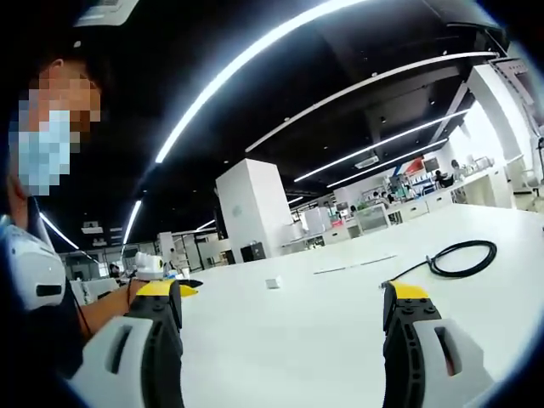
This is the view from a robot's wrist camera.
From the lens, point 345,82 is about 89 in away.
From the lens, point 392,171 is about 210 in away.
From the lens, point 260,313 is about 15 in away.
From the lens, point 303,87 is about 88 in away.
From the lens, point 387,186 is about 188 in away.
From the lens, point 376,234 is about 35 in away.
